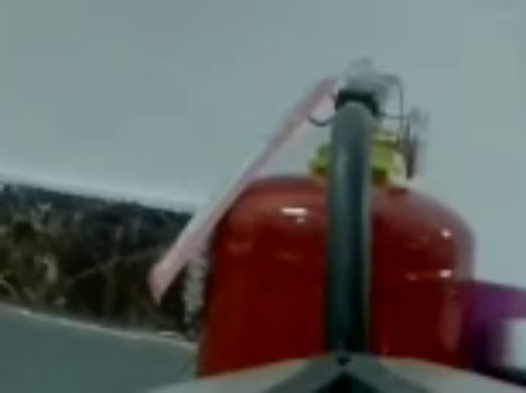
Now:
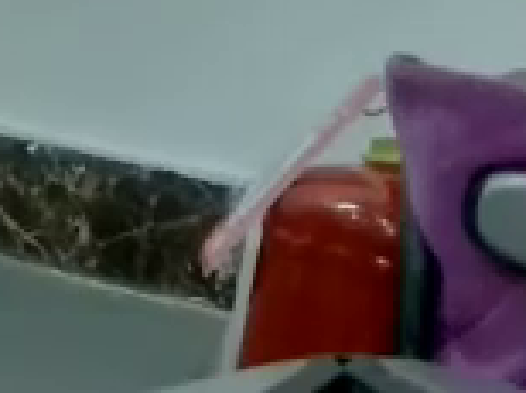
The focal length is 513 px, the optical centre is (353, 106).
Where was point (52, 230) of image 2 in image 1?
[21, 270]
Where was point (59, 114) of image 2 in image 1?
[26, 154]
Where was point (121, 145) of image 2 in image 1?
[85, 180]
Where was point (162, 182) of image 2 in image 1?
[125, 215]
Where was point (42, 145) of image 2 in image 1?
[9, 184]
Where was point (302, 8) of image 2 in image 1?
[259, 34]
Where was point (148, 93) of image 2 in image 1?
[112, 128]
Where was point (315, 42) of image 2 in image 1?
[274, 66]
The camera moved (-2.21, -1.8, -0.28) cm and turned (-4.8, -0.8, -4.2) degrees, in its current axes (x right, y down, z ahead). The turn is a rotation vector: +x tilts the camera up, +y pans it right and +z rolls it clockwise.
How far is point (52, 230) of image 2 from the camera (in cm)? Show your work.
Match in image 1: (21, 270)
Lens distortion: too large to triangulate
Depth ~ 34.1 cm
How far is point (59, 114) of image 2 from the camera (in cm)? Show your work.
Match in image 1: (26, 154)
Lens distortion: too large to triangulate
Depth ~ 36.4 cm
